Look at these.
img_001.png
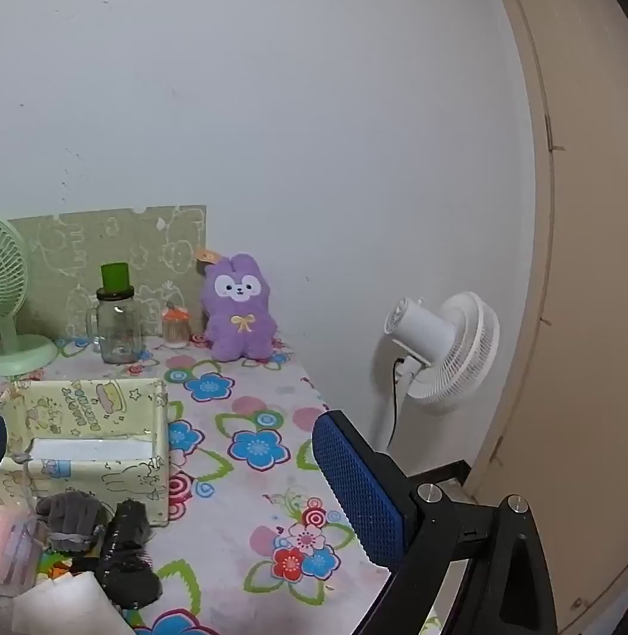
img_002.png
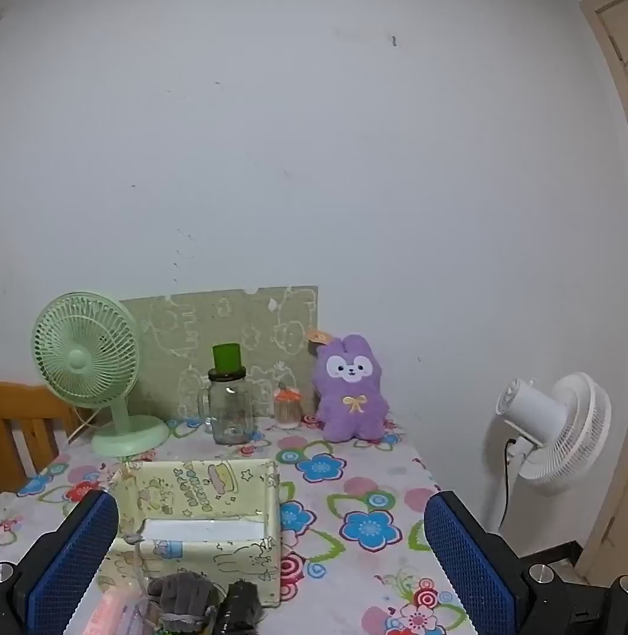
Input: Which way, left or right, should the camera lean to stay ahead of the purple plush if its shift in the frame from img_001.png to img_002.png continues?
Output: Right
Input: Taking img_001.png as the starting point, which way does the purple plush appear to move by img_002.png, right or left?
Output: Right
